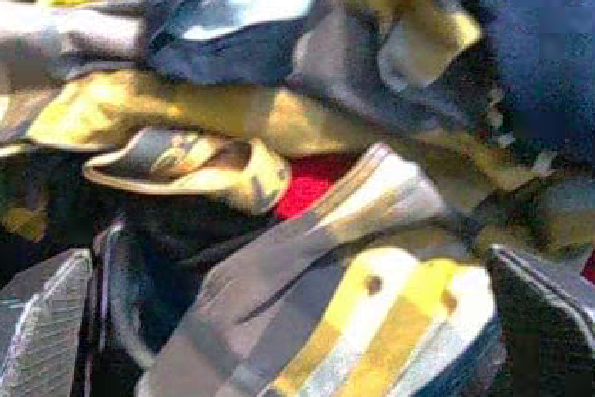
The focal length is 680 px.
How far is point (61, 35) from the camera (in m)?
0.318
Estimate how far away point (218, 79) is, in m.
0.273
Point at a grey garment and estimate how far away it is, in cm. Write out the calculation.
Location: (243, 328)
Edges: (233, 256), (310, 328)
Apparent span = sqrt((310 - 233)**2 + (328 - 256)**2) = 105 px
Physical span ~ 4.1 cm
Distance from the camera = focal length * physical span / apparent span = 680 * 4.1 / 105 = 26.6 cm
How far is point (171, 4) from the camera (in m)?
0.290
